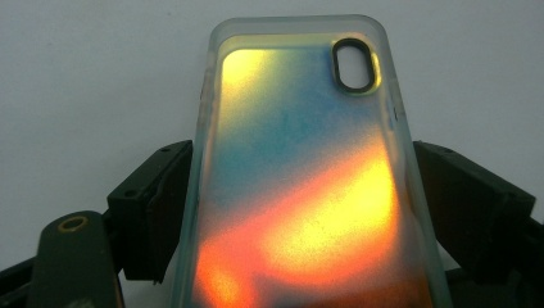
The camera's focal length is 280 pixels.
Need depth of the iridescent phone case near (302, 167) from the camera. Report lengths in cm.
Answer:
It's about 8.8 cm away.
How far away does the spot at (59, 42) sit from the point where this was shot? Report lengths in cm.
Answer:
The depth is 13.3 cm.
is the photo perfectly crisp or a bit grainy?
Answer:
it's a bit grainy and soft.
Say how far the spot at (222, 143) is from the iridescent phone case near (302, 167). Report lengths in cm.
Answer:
About 2.7 cm.
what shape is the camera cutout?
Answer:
it's a rounded, elongated oval.
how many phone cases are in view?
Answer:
one
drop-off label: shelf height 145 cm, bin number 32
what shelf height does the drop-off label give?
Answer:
the label gives a shelf height of 145 cm.
